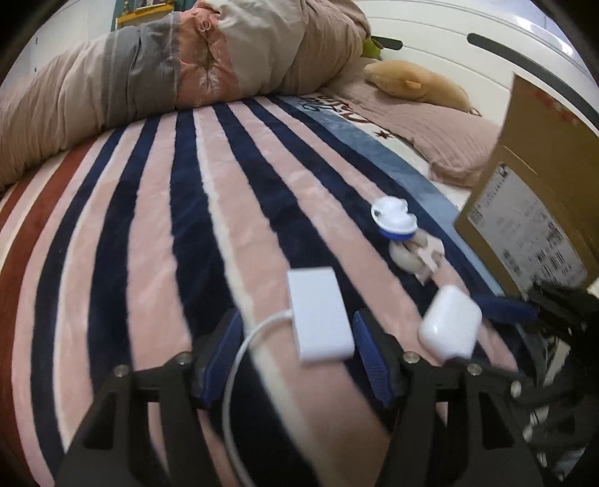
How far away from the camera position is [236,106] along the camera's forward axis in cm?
37.5

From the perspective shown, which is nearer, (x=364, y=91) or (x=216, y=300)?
(x=216, y=300)

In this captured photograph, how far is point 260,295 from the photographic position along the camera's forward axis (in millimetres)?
128

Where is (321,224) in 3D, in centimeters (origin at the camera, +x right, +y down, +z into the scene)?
(1.7, -2.2, 17.3)

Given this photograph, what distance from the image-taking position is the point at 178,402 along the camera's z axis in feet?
0.17

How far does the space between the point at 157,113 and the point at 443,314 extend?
538mm

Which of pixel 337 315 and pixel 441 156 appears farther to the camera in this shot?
pixel 441 156

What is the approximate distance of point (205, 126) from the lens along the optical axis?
11.71 inches

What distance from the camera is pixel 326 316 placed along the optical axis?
0.11 m

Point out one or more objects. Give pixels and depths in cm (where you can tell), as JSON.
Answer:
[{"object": "pillow", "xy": [442, 139], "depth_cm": 26.8}, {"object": "white cable", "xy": [231, 378]}, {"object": "white card-reader adapter", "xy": [320, 313], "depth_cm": 11.3}]

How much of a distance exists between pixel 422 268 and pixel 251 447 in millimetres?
151

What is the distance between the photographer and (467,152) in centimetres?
24.1

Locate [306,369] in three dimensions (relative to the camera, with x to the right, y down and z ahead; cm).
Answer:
(0.4, 5.7, 10.3)

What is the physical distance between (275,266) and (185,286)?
5.7 cm

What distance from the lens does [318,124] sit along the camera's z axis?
0.34m

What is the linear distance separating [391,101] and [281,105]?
229mm

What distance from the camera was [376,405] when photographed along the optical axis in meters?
0.09

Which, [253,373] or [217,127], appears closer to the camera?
[253,373]
